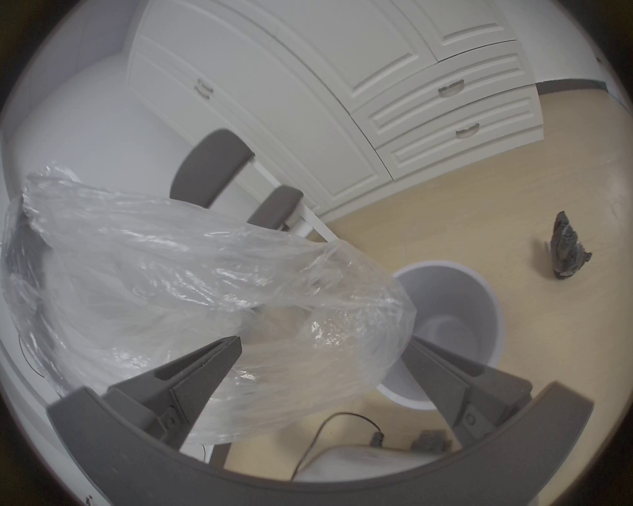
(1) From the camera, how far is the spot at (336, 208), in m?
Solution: 1.018
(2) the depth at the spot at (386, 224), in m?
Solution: 0.751
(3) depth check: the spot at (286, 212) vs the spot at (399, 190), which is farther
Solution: spot at (399, 190)
